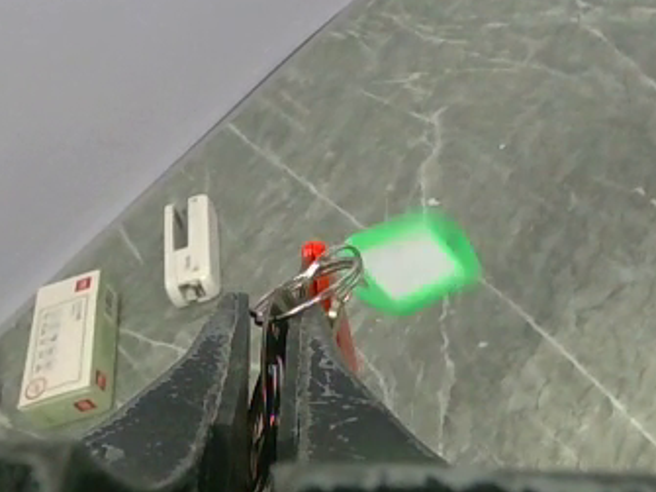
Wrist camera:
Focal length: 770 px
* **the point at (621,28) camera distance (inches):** 26.5
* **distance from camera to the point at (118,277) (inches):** 25.1
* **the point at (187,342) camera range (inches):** 22.3
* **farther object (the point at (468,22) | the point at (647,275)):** point at (468,22)
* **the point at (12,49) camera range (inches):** 23.5
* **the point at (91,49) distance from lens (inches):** 25.4
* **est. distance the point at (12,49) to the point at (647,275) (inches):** 19.5
